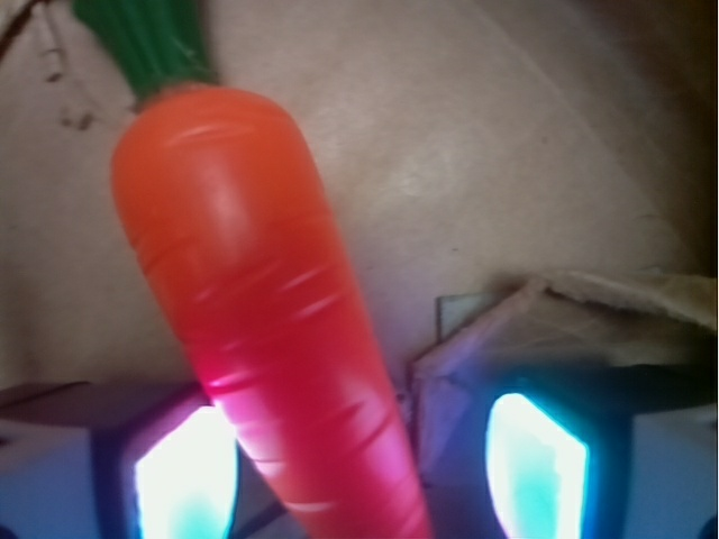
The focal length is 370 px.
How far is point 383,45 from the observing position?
0.09 meters

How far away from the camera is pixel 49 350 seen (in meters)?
0.08

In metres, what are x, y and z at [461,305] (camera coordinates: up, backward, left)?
(-0.008, -0.090, -0.029)

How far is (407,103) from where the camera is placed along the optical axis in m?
0.09

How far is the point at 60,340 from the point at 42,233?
0.085ft

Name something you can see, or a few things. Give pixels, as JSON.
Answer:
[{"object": "carrot", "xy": [264, 314]}]

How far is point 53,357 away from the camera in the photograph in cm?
8.5

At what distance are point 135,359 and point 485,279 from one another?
8.7 cm

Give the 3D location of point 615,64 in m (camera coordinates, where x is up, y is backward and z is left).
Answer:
(0.053, -0.086, -0.069)

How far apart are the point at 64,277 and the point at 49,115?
0.124ft

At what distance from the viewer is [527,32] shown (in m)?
0.09

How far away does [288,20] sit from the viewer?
83mm

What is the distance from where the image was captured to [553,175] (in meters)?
0.09

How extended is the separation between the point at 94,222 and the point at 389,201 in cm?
6.9

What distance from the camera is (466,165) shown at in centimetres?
8.9
